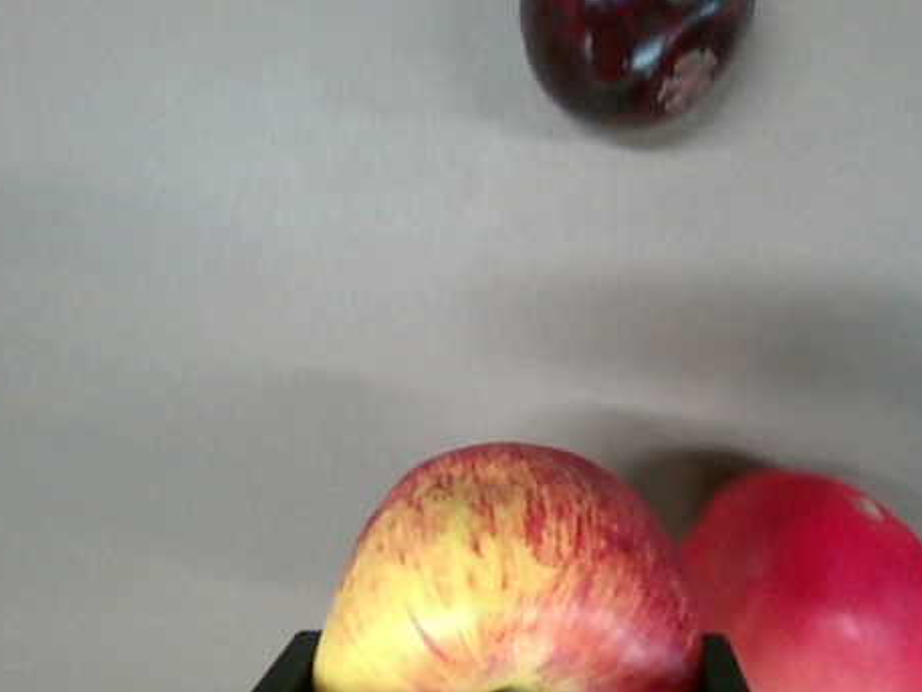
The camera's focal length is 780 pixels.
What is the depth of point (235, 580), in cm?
27.3
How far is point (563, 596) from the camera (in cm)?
12.0
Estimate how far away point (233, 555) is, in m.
0.272
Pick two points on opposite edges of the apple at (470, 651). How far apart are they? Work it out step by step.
True size ≈ 6.4 cm
Endpoints: (319, 640), (697, 670)
Size in pixels = √((697 − 319)² + (670 − 640)²) = 379 px
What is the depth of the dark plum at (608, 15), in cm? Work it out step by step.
True size ≈ 5.9 cm
Endpoints: (521, 15), (751, 15)
Size in pixels = 751 − 521 = 230 px
Distance from the camera = focal length × true size / size in pixels = 780 × 5.9 / 230 = 20.0 cm
